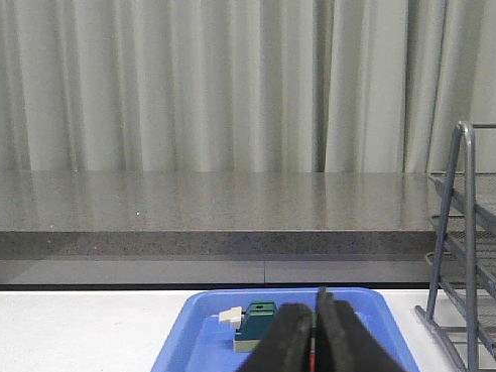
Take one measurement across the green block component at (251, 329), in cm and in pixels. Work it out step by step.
True size ≈ 6.1 cm
Edges: (241, 350), (266, 301)
Apparent size = √((266 - 241)² + (350 - 301)²) = 55 px
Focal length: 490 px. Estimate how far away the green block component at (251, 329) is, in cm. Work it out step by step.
Distance from the camera = focal length · true size / apparent size = 490 · 6.1 / 55 = 54.3 cm
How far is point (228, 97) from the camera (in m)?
1.246
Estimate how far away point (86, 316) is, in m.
0.671
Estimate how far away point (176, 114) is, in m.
1.261
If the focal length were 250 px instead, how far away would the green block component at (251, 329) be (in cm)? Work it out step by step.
Distance from the camera = focal length · true size / apparent size = 250 · 6.1 / 55 = 27.7 cm
